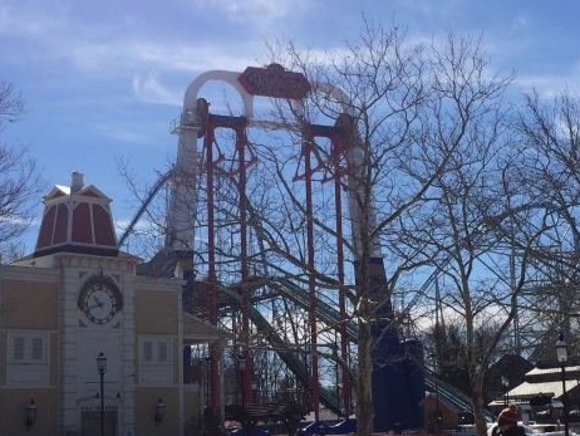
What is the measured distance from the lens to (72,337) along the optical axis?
41834 millimetres

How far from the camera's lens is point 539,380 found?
2675 inches

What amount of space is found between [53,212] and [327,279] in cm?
2269

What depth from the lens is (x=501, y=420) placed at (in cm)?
953

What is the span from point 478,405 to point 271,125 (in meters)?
8.97

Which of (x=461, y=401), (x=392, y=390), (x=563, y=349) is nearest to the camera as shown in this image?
(x=563, y=349)

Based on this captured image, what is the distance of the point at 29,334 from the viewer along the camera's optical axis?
135 ft

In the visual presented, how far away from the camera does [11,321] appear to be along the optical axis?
133 ft

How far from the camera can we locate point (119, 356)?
43274 mm

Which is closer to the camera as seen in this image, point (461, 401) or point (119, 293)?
point (119, 293)

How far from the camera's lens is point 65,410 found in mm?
41360

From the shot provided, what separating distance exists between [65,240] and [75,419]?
7507 mm

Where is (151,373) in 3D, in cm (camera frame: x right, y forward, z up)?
(-607, 4438, -687)

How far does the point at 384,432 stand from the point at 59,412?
577 inches

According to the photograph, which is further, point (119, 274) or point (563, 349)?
point (119, 274)

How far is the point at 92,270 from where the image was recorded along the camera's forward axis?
141ft

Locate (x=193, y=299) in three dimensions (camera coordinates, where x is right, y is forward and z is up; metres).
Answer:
(-4.80, 50.78, -4.14)

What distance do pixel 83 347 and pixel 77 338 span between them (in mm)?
486

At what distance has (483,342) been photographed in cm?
3048

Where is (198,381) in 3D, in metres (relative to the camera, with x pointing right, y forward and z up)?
(-4.36, 48.48, -7.90)

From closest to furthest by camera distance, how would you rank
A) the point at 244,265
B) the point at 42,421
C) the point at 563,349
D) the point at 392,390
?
the point at 563,349
the point at 244,265
the point at 42,421
the point at 392,390

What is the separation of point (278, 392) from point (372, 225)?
136ft
